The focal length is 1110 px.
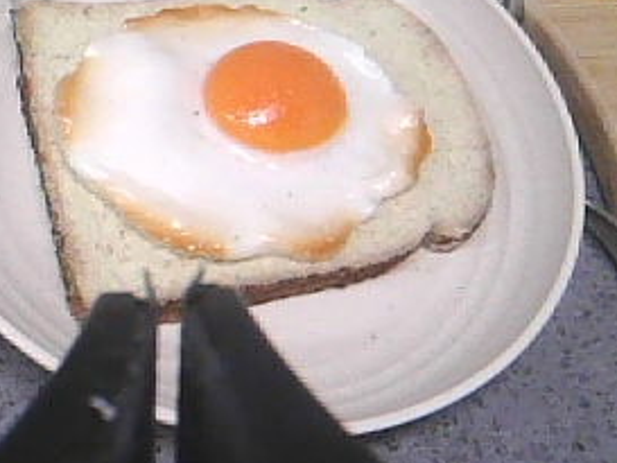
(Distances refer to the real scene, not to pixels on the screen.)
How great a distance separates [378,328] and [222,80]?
8.1cm

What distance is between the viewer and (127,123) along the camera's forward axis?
0.981ft

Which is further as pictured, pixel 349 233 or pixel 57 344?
pixel 349 233

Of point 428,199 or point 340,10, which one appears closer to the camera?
point 428,199

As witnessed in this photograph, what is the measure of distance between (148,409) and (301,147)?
0.21 metres

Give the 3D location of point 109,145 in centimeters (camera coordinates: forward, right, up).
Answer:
(29.5, -5.3, 2.3)

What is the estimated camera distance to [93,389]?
0.10m

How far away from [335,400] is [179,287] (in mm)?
48

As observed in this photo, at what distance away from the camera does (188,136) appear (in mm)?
302

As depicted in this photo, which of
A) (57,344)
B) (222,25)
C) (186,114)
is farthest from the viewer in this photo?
(222,25)

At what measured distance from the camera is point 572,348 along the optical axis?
32.8cm

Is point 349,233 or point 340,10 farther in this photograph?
point 340,10

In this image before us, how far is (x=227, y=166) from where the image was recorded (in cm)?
30.1

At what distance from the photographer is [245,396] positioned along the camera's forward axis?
0.10 meters

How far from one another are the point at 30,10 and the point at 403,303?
0.14 m

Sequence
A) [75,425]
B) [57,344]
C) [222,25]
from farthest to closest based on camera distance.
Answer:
[222,25] → [57,344] → [75,425]

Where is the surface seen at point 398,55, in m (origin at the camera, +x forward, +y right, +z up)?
(0.346, 0.028, 0.055)

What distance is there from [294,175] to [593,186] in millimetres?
105

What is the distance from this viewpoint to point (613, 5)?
0.39 m

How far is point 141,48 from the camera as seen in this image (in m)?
0.31

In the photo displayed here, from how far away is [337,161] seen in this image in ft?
1.03

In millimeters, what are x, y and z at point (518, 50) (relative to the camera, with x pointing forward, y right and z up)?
(352, 65, 56)
